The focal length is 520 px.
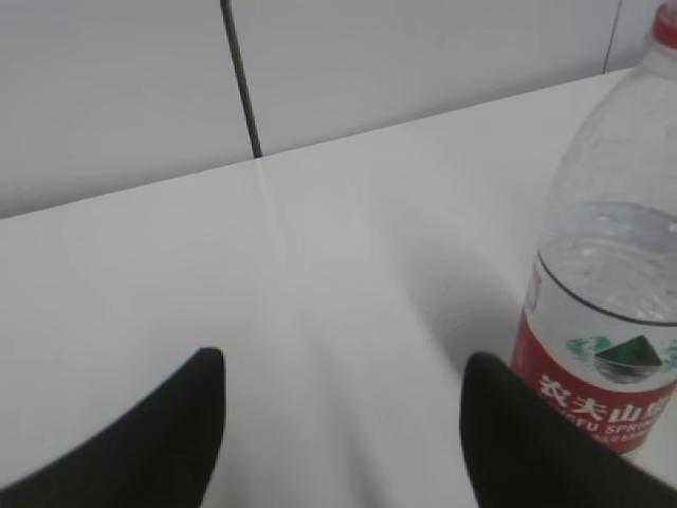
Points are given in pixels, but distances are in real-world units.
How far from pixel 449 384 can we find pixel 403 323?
0.051 m

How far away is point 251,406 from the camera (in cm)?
29.1

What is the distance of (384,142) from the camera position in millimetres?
504

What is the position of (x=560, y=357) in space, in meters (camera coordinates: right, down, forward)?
(0.082, 0.045, 0.195)

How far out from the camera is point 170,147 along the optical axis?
481 mm

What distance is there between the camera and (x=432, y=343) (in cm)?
31.5

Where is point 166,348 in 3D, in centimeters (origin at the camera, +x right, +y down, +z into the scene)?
(-10.8, 7.1, 32.9)

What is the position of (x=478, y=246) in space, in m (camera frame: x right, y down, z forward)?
(0.102, 0.007, 0.378)

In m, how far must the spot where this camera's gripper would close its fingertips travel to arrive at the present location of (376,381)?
0.185

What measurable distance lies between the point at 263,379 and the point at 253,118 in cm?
26.5

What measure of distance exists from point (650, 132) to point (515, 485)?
113 mm

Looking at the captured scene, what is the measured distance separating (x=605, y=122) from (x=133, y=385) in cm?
28.0

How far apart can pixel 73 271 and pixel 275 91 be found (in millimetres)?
227

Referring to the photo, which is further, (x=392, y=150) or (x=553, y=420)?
(x=392, y=150)

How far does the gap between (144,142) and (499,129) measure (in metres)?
0.332

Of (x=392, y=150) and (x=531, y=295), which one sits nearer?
(x=531, y=295)

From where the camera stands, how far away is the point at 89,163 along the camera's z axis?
471mm

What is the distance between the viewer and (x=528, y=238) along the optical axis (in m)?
0.380

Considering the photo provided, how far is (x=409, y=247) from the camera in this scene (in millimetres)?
384

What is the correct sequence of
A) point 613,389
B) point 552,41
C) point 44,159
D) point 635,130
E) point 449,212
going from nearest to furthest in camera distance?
point 635,130 < point 613,389 < point 449,212 < point 44,159 < point 552,41

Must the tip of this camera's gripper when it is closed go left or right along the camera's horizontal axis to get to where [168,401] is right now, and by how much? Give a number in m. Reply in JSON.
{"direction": "left", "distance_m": 0.032}

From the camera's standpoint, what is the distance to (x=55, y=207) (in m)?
0.464

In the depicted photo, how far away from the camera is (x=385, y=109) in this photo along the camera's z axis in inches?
20.63

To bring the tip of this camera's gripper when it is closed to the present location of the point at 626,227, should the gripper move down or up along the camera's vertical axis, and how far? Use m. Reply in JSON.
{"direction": "up", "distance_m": 0.035}

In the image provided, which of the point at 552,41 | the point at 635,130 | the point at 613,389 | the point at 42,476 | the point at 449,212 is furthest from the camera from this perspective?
the point at 552,41

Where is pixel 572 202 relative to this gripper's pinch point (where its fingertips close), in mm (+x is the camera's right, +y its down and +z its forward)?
(75, -43, 53)

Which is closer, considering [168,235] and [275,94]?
[168,235]
